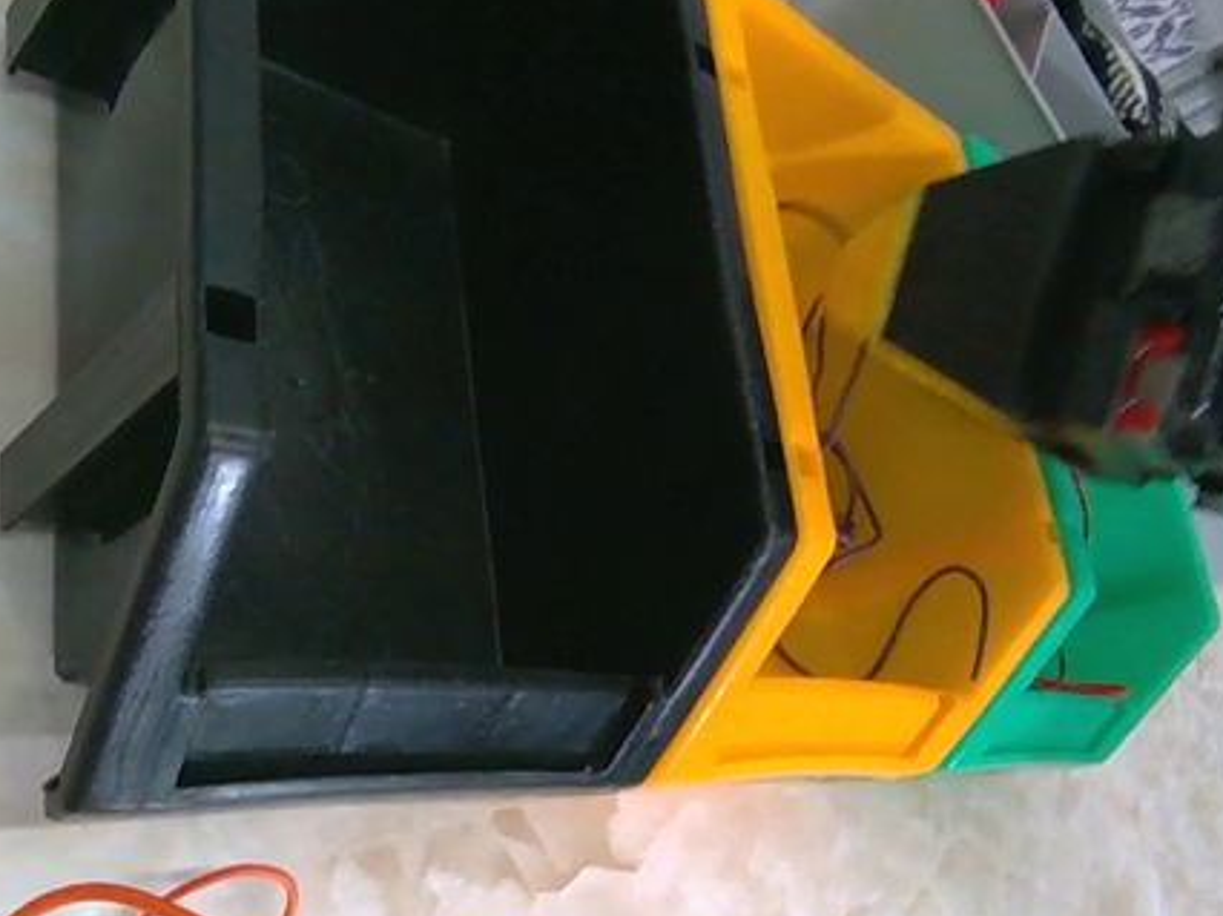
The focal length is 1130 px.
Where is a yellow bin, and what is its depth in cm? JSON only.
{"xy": [925, 578], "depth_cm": 31.3}
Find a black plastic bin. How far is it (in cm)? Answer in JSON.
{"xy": [400, 463], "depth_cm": 25.2}
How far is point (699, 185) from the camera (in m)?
0.23
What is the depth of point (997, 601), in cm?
29.9
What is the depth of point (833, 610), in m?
0.33
